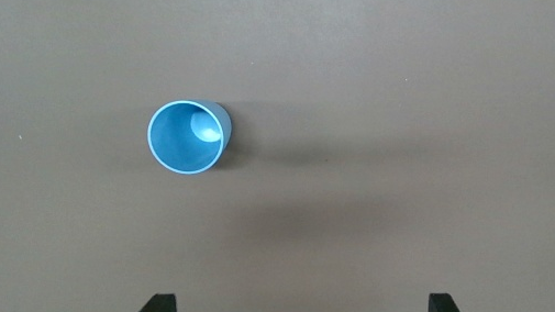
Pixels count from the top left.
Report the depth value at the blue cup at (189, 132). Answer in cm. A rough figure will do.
54
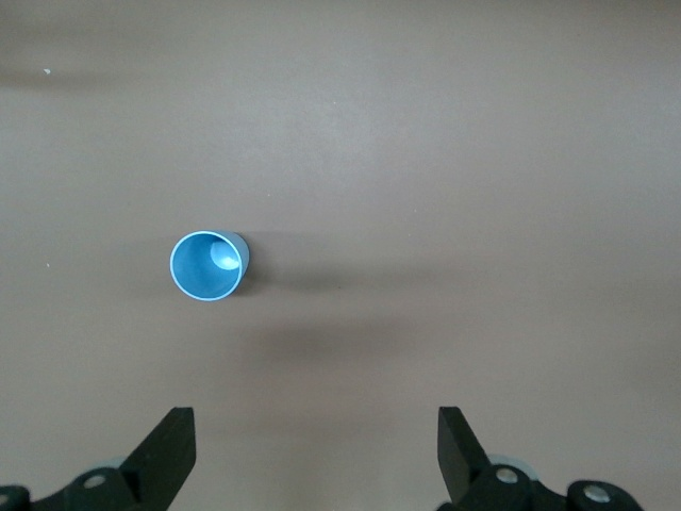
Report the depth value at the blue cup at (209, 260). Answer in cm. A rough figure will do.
54
